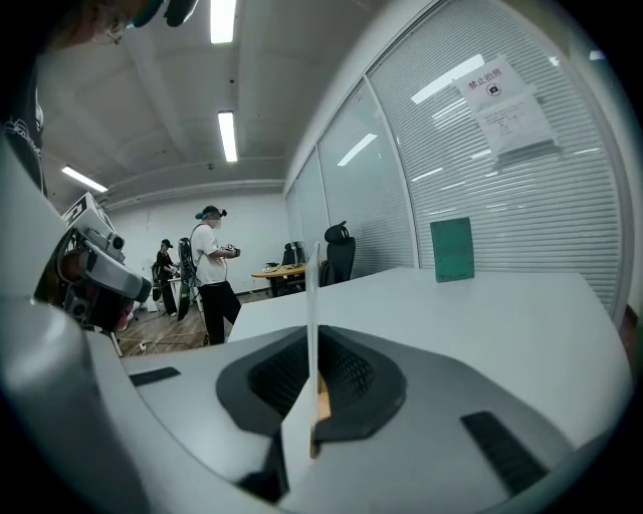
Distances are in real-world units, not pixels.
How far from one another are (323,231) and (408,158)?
148.7 cm

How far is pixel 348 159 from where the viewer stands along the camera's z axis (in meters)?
1.36

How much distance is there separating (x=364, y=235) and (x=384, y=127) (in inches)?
35.64

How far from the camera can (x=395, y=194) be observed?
0.96 m

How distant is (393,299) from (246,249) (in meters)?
3.95

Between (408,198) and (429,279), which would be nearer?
(429,279)

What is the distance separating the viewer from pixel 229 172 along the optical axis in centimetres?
326.6

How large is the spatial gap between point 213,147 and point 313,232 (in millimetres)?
3347

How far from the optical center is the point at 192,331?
176.1 centimetres

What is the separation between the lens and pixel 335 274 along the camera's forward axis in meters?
1.20

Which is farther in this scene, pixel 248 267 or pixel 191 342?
pixel 248 267

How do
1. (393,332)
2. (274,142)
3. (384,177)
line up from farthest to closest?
1. (274,142)
2. (384,177)
3. (393,332)

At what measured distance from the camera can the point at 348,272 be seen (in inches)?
44.57

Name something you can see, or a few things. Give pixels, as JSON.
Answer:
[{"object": "holder", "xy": [309, 300]}, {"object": "person", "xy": [213, 269]}]

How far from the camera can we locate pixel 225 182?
303.6 centimetres

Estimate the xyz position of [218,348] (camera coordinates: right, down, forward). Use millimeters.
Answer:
(-56, 52, 67)

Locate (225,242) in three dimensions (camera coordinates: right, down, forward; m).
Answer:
(-2.449, -0.305, 3.558)

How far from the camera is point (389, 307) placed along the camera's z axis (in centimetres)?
45.2
